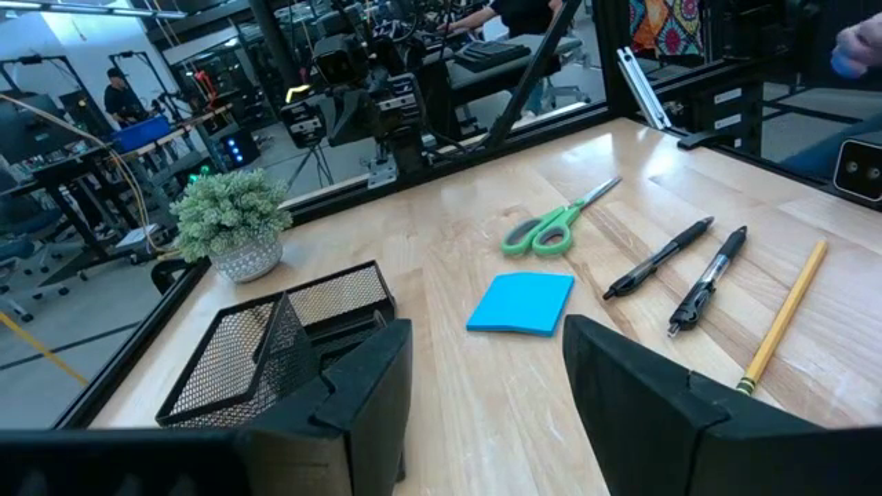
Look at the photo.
Operator: Would cropping away the left half of this picture keep the part of the organizer located at [277, 338] in view?
Robot: no
Operator: To put the green spiky plant dead centre, is aiming the camera a bit more to the right the correct fix?
Robot: no
Operator: Which side should I shove the green spiky plant from, left or right, so it slides out of the frame across the closer side edge?
Robot: right
